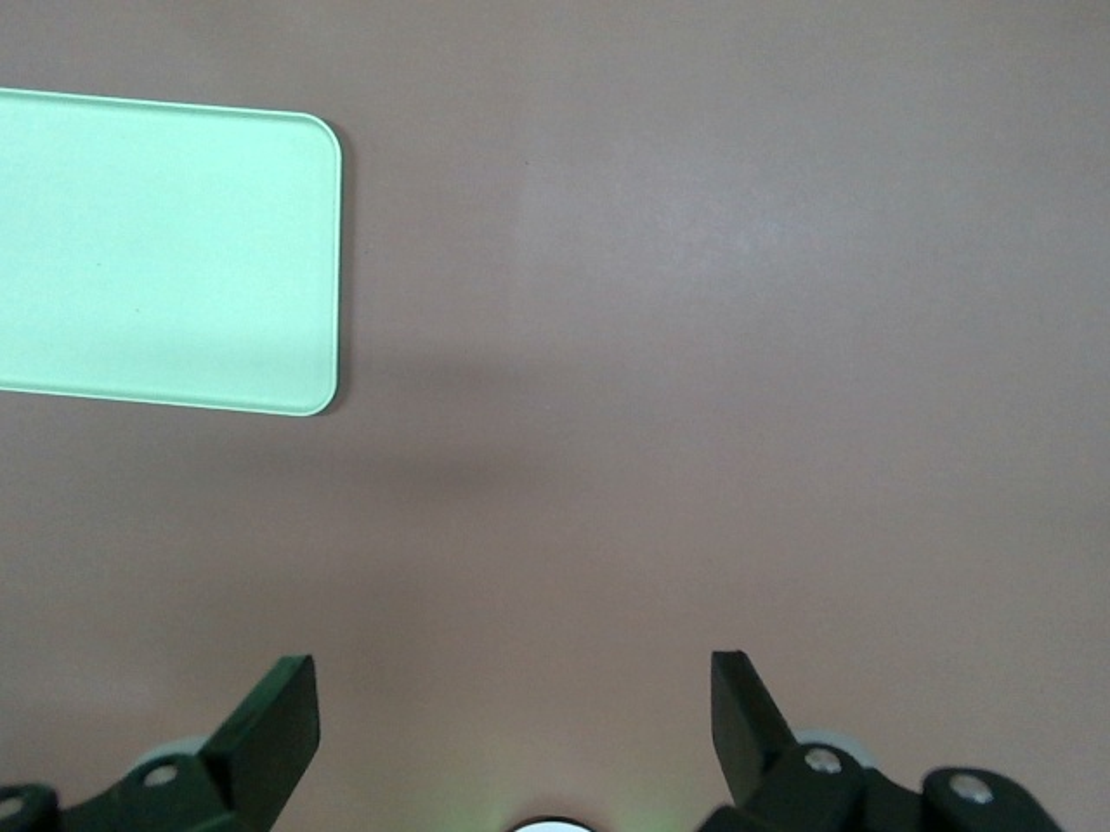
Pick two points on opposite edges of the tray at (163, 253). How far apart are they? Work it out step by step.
Physical size ~ 26.8 cm
Opposite edges: (155, 402), (180, 105)
Apparent size = sqrt((180 - 155)**2 + (402 - 105)**2) = 298 px
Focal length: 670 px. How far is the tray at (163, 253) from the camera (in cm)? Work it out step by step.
Depth = focal length * physical size / apparent size = 670 * 26.8 / 298 = 60.3 cm
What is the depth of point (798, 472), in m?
0.62
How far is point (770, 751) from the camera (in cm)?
11.2
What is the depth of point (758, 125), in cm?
56.6
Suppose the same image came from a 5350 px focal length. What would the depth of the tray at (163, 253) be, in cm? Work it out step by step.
Depth = focal length * physical size / apparent size = 5350 * 26.8 / 298 = 481.1 cm
